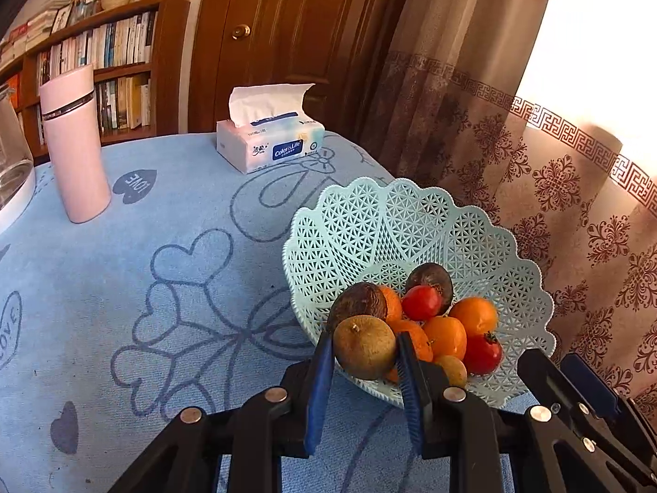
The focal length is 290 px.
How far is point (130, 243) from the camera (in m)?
0.194
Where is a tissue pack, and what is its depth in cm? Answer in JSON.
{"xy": [268, 128], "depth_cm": 30.8}
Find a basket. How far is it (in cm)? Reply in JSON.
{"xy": [366, 231], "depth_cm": 26.0}
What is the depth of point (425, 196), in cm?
27.2
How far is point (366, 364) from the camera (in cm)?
10.5
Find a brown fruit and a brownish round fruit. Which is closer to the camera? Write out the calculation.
Brown fruit: pixel (363, 338), depth ≈ 10.8 cm
Brownish round fruit: pixel (428, 273), depth ≈ 21.9 cm
Depths: 10.8 < 21.9
Closer to the camera: brown fruit
